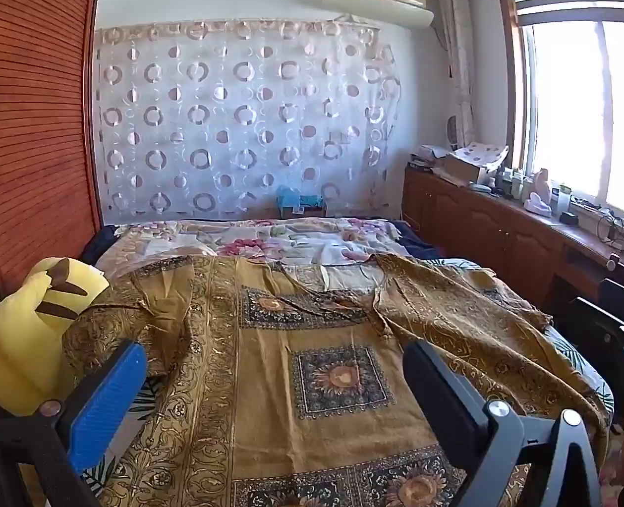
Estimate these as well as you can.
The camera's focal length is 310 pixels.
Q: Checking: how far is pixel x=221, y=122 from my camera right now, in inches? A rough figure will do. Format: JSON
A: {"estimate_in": 74}
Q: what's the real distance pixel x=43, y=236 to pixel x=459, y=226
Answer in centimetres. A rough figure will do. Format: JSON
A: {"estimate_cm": 208}
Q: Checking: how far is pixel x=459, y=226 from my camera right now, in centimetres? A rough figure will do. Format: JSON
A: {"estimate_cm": 178}
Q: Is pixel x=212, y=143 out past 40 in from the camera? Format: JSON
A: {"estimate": true}
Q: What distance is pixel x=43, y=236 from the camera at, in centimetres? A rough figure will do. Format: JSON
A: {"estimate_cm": 67}
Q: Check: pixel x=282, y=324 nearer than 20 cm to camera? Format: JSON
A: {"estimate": false}
